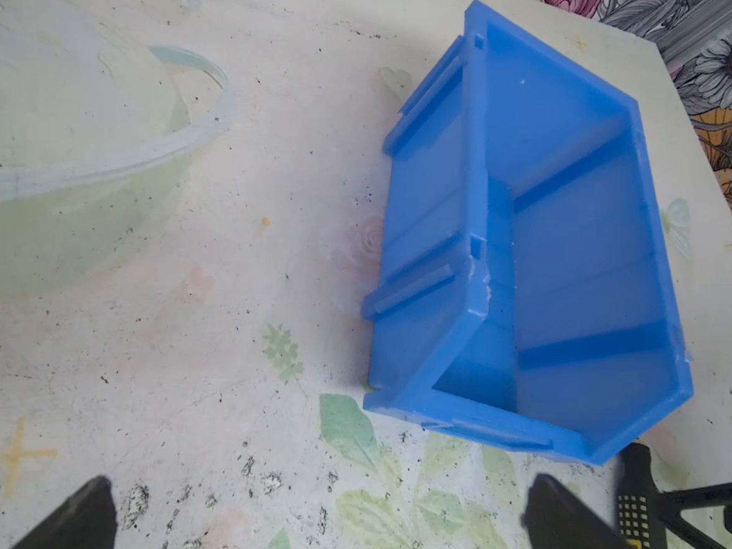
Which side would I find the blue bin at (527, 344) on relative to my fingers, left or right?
Looks like right.
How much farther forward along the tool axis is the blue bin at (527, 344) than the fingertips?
Around 19.5 cm forward.
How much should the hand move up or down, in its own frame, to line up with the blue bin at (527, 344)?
You'd move 10.2 cm down.
